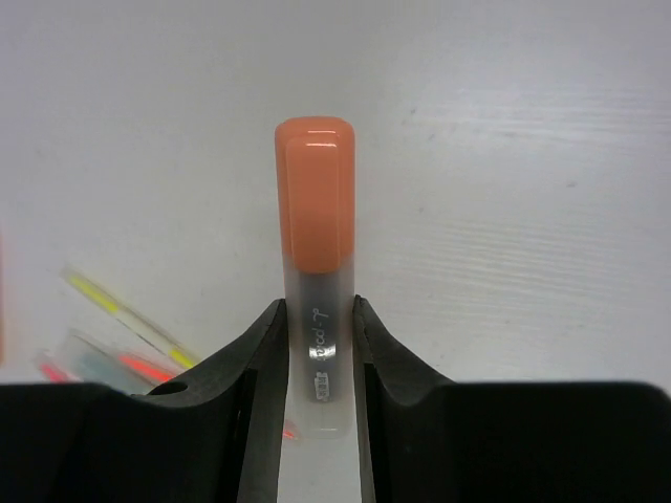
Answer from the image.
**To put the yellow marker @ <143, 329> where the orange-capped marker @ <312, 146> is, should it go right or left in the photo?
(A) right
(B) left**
(A) right

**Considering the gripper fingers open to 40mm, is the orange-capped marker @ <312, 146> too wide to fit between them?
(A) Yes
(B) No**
(B) No

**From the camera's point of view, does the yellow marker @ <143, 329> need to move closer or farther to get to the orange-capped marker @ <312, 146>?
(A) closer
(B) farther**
(A) closer

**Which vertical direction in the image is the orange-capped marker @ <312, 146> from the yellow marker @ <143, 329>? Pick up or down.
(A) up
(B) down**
(A) up

